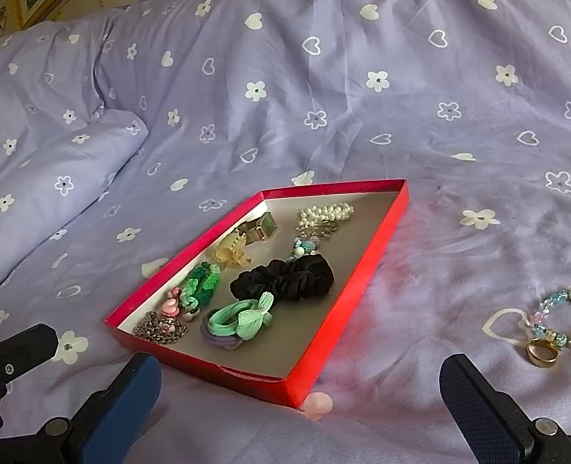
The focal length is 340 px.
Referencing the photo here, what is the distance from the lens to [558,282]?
0.656 ft

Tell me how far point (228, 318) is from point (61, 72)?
96.6 cm

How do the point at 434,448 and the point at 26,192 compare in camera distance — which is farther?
the point at 26,192

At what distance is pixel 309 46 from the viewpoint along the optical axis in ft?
1.88

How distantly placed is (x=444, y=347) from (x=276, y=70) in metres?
0.59

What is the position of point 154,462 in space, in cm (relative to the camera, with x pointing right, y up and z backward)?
(-6.9, -11.5, -13.3)

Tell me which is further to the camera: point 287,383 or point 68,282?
point 68,282

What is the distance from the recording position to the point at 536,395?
0.12 meters

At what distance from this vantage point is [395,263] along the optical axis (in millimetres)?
281

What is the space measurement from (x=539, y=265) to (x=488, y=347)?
0.11 metres

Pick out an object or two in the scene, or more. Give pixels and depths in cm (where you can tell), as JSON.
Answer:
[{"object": "purple duvet", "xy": [400, 100], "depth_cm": 55.1}, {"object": "gold ring", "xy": [542, 351]}]

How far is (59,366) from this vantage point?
9.63 inches

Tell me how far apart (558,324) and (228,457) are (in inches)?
8.71

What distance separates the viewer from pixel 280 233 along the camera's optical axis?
1.305ft

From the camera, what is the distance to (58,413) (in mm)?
193

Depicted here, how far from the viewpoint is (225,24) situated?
0.61 m

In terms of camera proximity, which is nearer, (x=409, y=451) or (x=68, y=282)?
(x=409, y=451)

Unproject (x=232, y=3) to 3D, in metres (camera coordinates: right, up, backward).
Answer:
(-0.115, 0.490, -0.593)
